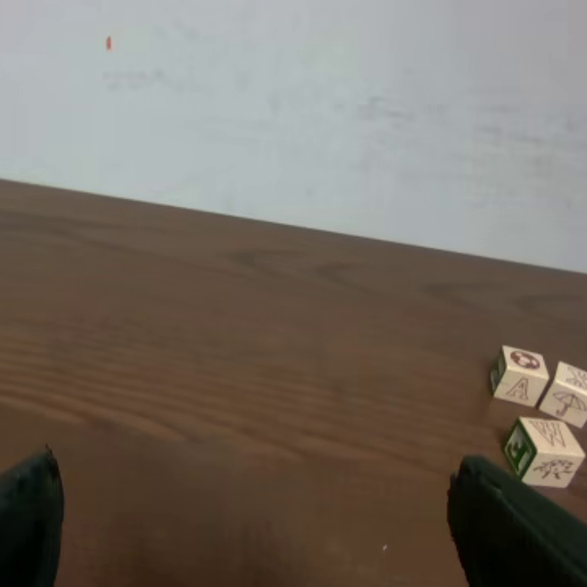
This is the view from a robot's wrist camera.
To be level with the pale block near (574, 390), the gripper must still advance 230mm.
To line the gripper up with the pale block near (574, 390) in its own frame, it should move 221mm right and 149mm down.
